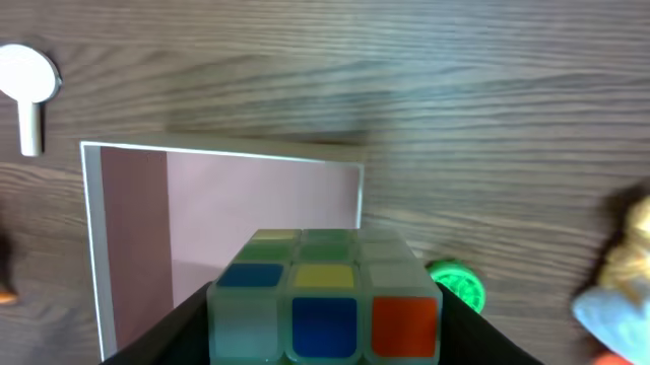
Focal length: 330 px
Which one is more distant from the lens: the spot at column 508, row 200 or the cube at column 325, row 303? the spot at column 508, row 200
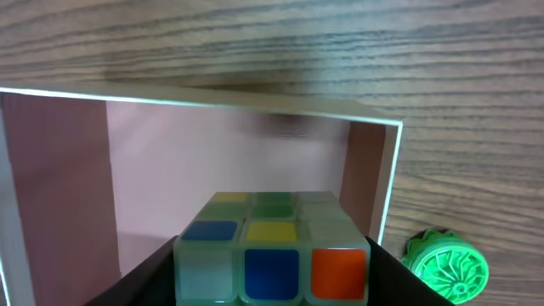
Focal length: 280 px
Which one is more distant from the lens: the spot at column 319, row 216 or the spot at column 208, row 55? the spot at column 208, row 55
